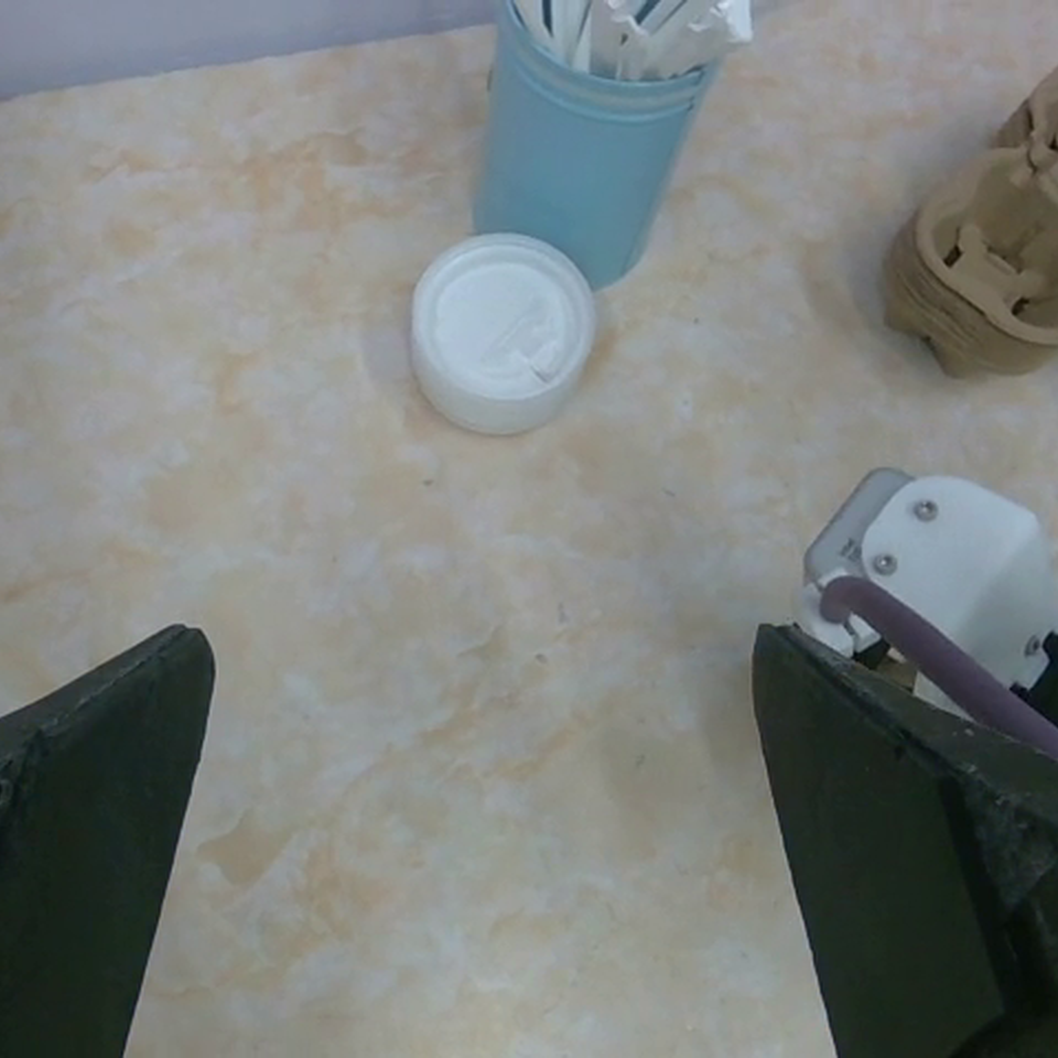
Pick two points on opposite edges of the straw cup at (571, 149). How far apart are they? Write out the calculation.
Physical span ~ 9.6 cm
Edge pixels: (487, 125), (669, 177)
Apparent span = sqrt((669 - 487)**2 + (177 - 125)**2) = 189 px
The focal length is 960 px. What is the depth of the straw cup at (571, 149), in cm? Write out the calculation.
Depth = focal length * physical span / apparent span = 960 * 9.6 / 189 = 48.8 cm
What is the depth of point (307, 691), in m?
0.461
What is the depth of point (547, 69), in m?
0.418
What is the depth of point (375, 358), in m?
0.526
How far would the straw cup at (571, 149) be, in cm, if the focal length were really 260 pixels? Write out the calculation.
Depth = focal length * physical span / apparent span = 260 * 9.6 / 189 = 13.2 cm
